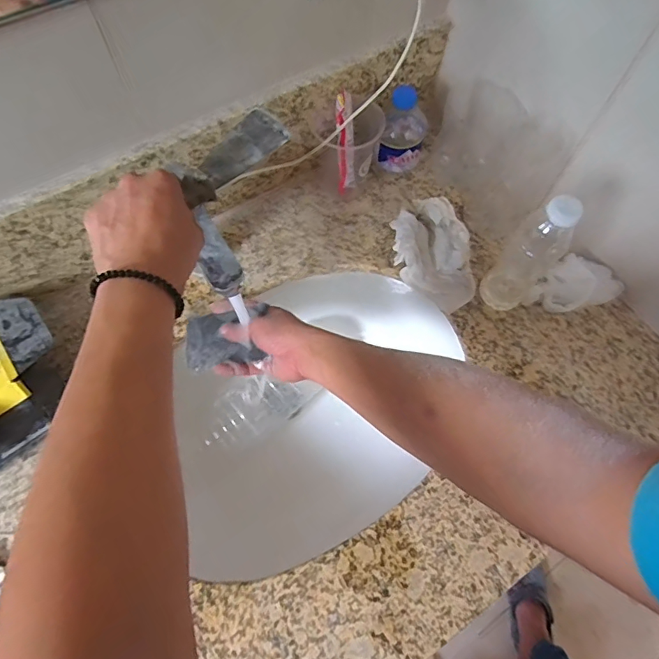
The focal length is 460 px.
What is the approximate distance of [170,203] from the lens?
36.5cm

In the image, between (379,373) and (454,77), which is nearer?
(379,373)

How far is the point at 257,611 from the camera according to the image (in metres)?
0.464

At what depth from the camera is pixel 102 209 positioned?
1.194 ft

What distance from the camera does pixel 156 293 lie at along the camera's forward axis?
1.048 feet

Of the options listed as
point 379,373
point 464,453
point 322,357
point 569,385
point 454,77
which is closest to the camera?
point 464,453

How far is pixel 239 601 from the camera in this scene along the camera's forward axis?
0.469 m

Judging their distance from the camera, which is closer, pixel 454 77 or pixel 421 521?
pixel 421 521

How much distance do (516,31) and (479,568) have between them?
61.3 centimetres

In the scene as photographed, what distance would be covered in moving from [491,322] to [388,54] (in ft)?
1.221

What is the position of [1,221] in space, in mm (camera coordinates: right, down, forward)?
(-344, -113, 484)

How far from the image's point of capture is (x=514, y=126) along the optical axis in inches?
24.39

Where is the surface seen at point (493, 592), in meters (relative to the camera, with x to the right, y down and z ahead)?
(0.169, 0.270, 0.474)

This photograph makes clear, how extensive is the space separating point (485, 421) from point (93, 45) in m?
0.470

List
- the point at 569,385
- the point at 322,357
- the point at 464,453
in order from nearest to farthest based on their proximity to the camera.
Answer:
the point at 464,453
the point at 322,357
the point at 569,385

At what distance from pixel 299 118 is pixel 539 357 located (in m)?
0.436

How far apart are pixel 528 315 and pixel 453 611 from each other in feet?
1.184

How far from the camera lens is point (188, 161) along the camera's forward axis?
553 millimetres

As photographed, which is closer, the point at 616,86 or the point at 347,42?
the point at 616,86

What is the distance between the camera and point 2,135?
0.437 m

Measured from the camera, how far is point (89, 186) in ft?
1.647

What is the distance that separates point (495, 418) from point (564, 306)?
1.167 feet

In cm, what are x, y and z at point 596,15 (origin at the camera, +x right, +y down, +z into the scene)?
(26.5, -31.2, 45.8)
